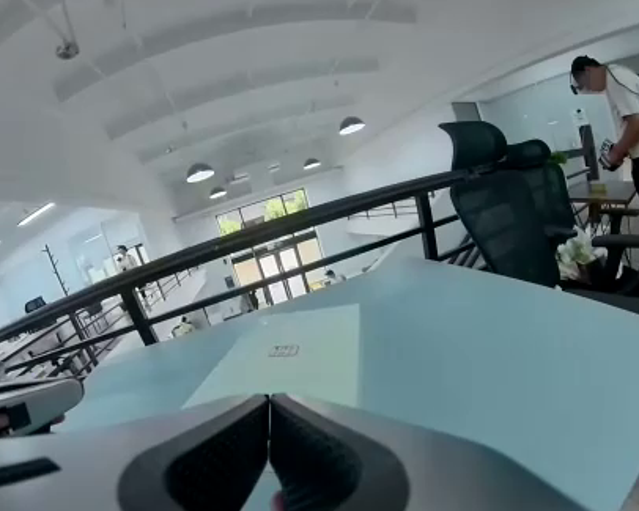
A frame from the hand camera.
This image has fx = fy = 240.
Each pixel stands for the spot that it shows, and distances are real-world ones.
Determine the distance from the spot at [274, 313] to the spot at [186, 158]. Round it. 622 cm
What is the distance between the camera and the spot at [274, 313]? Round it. 70 cm
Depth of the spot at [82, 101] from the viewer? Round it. 205 cm
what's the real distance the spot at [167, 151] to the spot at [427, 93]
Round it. 551 cm
